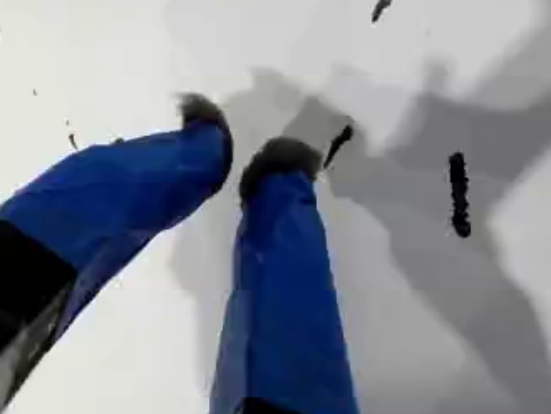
Quick one: the spot at (128, 327) nearer the lens than the spot at (456, 359)? Write 1 for yes and 0 for no.
=> 0
what is distance of the spot at (402, 304) to the camera
Give it in m. Roughly is fine.
=> The depth is 0.16 metres.
How far does the camera sit from the spot at (374, 282) in m? Roughly is fine.
=> The spot at (374, 282) sits about 0.16 metres away.
distance from the spot at (362, 64) to the spot at (499, 118) in m? Roughly is fine.
=> They're about 0.03 metres apart.
Is the spot at (275, 139) out past 0.2 metres from the camera? Write 1 for yes and 0 for no.
=> 0
Guess how far the spot at (362, 64) is from the lens. Give it in m. Roughly is fine.
=> The spot at (362, 64) sits about 0.15 metres away.
Camera distance of the spot at (499, 118) in m? Roughly is fine.
=> Approximately 0.15 metres.
Measure how far the spot at (402, 304) and the spot at (275, 139) are from each other. Give it in m. Roughly is fine.
=> roughly 0.04 metres
